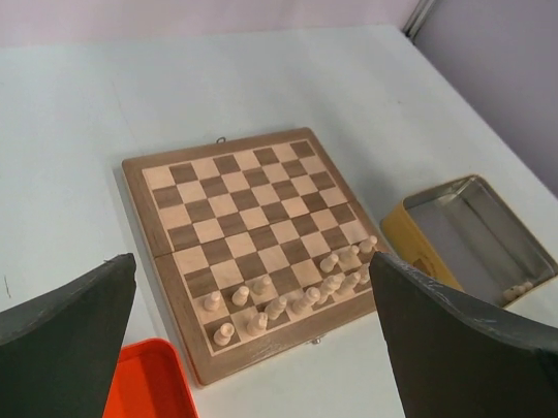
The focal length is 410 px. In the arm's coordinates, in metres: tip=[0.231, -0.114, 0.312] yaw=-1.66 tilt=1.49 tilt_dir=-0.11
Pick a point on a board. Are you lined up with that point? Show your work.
Board: pixel (245, 210)
Where the gripper would land, going straight down: (186, 386)
Error right in the image ≈ 0.056 m
Error up in the image ≈ 0.214 m
Image right, in the arm's axes = (cos(yaw), sin(yaw)) = (cos(-1.66), sin(-1.66)) = (-0.089, -0.996)
Image up, in the arm's axes = (-sin(yaw), cos(yaw)) = (0.996, -0.089)
Move = error right * image right + error up * image up = 0.056 * (-0.089, -0.996) + 0.214 * (0.996, -0.089) = (0.208, -0.075) m
Goal = tip + move = (0.231, -0.114) + (0.208, -0.075) = (0.439, -0.189) m
Distance to move = sqrt(0.208^2 + (-0.075)^2) = 0.221 m
Lined up (within 0.02 m)? 0.221 >= 0.02, so no
